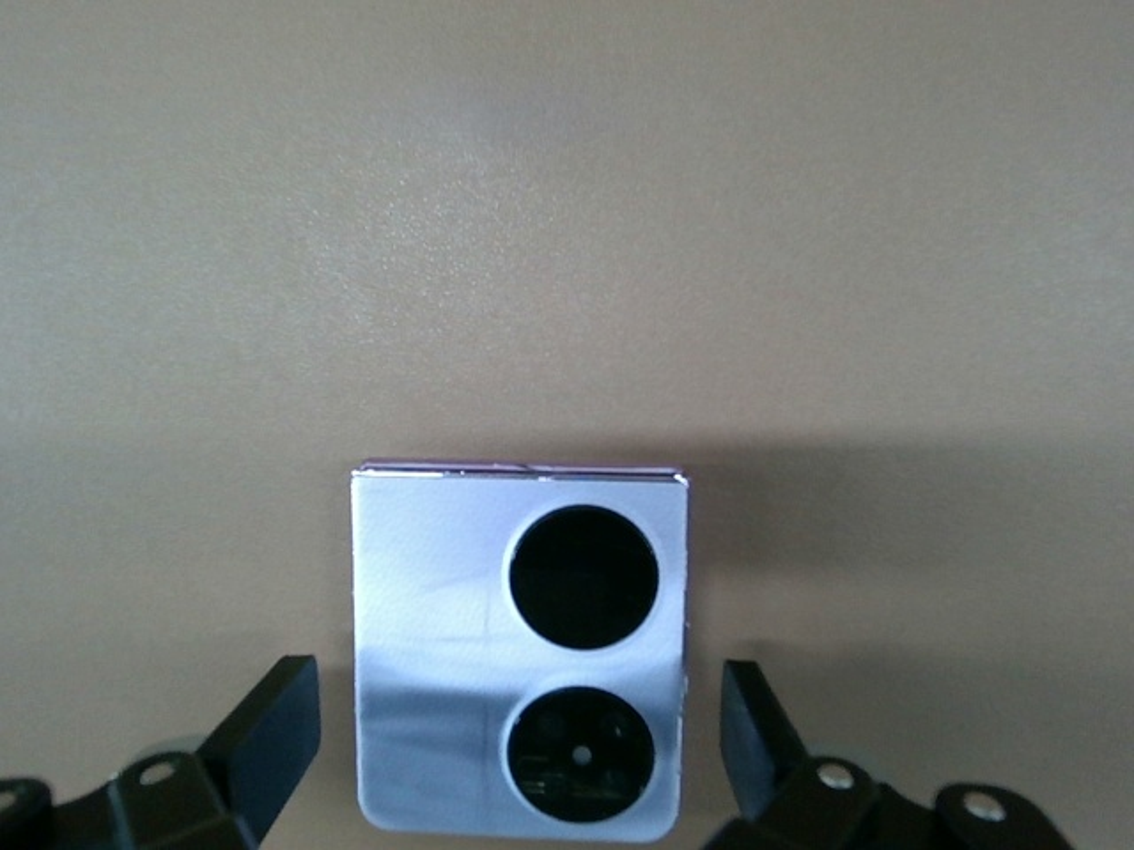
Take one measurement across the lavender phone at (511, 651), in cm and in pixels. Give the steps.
Real size: about 7.3 cm
Edges: (355, 649), (685, 655)
Apparent size = sqrt((685 - 355)^2 + (655 - 649)^2) = 330 px
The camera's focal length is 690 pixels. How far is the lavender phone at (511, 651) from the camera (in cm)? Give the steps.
Depth = focal length * real size / apparent size = 690 * 7.3 / 330 = 15.3 cm
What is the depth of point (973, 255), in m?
0.156
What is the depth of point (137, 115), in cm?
16.4
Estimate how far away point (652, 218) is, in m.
0.159
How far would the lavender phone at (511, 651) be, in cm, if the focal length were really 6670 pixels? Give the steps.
Depth = focal length * real size / apparent size = 6670 * 7.3 / 330 = 147.5 cm
